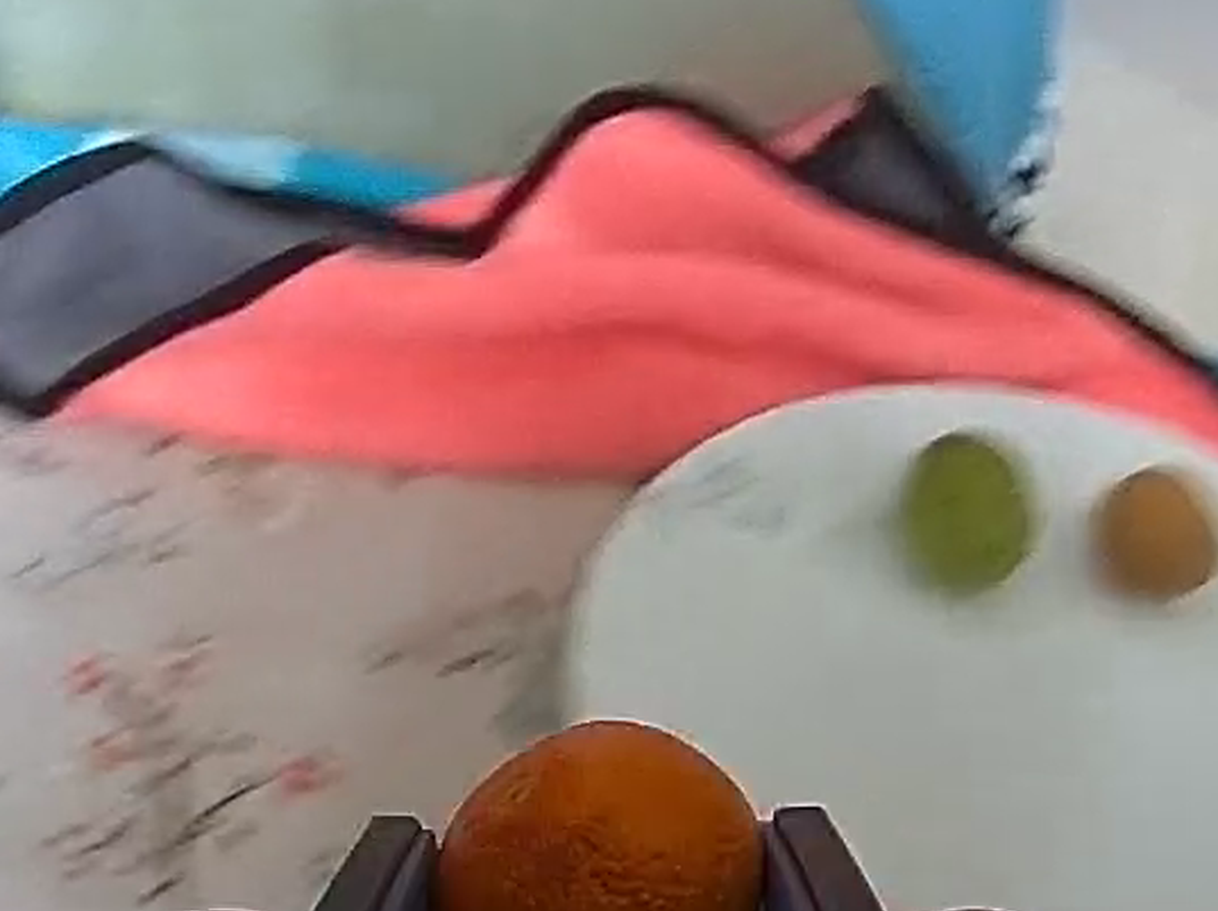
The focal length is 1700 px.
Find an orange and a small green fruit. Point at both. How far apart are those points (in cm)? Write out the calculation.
Orange: at (602, 869), depth ≈ 13.8 cm
Small green fruit: at (967, 511), depth ≈ 34.5 cm
Difference across the image ≈ 7.7 cm
Depth difference = 34.5 - 13.8 = 20.7 cm
Straight-line distance = sqrt(difference across the image^2 + depth difference^2) = sqrt(7.7^2 + 20.7^2) = 22.1 cm
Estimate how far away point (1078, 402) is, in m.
0.404
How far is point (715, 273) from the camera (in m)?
0.380
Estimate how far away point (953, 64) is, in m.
0.434
